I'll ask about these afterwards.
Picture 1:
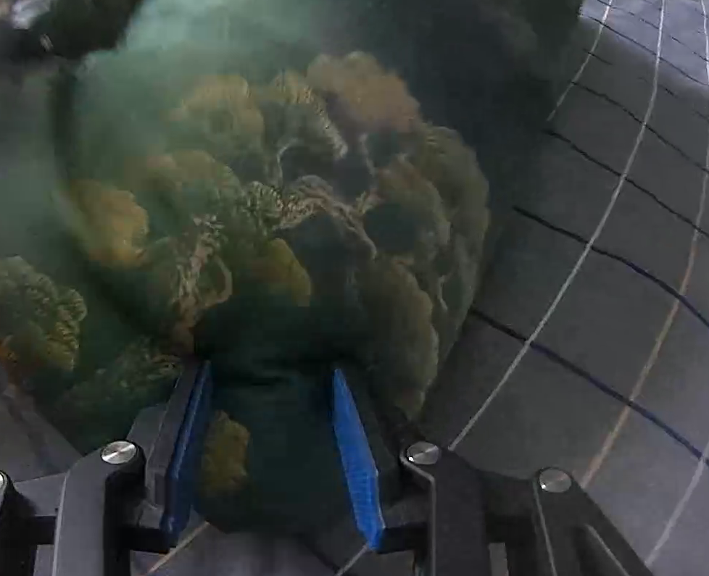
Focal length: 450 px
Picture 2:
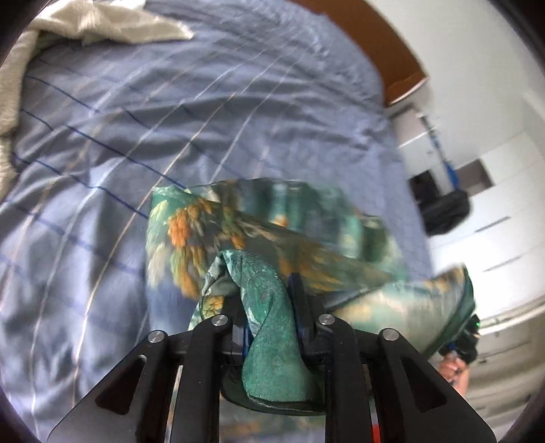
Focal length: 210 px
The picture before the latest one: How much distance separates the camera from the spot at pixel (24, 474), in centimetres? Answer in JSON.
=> {"estimate_cm": 12.9}
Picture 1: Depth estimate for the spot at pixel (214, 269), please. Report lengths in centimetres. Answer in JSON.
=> {"estimate_cm": 10.5}
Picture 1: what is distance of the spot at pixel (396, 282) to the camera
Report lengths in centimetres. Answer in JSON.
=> {"estimate_cm": 12.0}
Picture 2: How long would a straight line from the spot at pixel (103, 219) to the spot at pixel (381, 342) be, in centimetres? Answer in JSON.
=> {"estimate_cm": 20.4}
